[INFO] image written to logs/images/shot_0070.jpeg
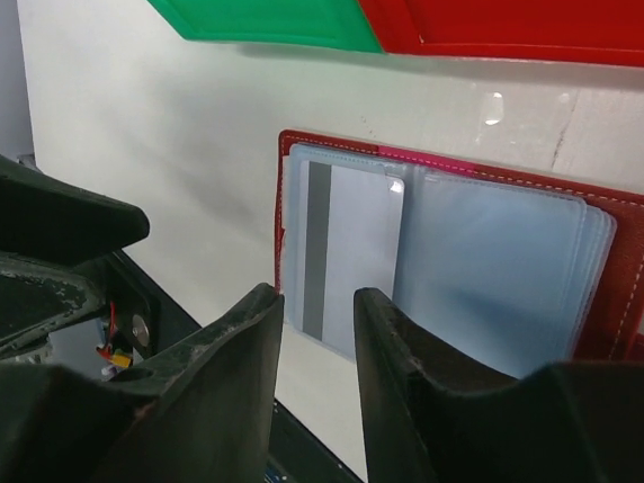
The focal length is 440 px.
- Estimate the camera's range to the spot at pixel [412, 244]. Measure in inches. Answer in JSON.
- {"result_in": 6.8}
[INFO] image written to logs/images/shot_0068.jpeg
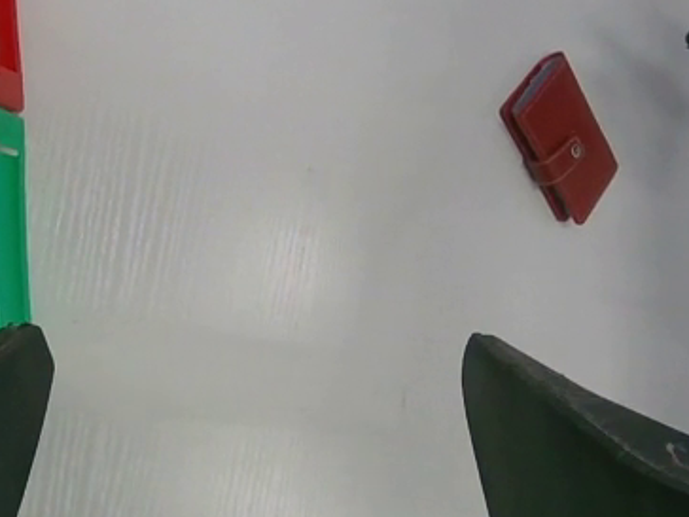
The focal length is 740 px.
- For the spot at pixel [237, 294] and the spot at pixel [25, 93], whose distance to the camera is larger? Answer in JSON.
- {"result": "spot at pixel [237, 294]"}
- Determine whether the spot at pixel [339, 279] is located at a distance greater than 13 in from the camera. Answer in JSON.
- {"result": true}
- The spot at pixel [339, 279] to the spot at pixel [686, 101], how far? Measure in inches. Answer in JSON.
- {"result_in": 16.8}
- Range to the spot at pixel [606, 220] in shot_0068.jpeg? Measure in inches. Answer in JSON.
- {"result_in": 23.9}
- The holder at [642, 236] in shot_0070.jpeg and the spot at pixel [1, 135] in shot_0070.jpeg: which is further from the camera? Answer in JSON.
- {"result": "spot at pixel [1, 135] in shot_0070.jpeg"}
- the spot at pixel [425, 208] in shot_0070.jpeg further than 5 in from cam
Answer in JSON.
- {"result": true}
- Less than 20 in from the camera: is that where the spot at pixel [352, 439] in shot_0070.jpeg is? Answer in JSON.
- {"result": true}
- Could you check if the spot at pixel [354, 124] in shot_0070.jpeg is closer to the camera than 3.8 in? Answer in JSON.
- {"result": false}
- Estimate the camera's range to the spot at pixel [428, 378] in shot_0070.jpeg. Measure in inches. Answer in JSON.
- {"result_in": 2.7}
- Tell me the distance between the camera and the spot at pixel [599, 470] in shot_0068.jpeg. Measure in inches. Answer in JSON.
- {"result_in": 3.4}
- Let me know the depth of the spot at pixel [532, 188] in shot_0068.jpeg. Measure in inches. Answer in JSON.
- {"result_in": 21.7}
